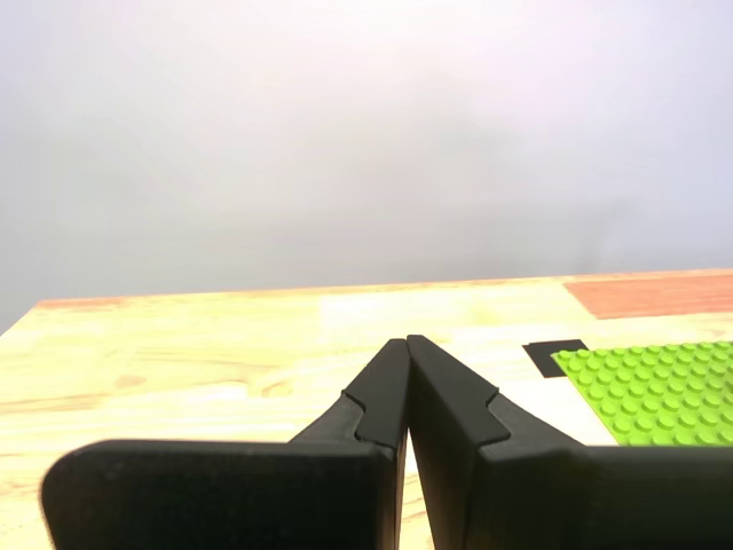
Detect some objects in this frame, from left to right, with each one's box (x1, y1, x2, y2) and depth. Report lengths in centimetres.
black tape piece: [522, 339, 588, 378]; 38.6 cm
green lego baseplate: [552, 341, 733, 446]; 33.8 cm

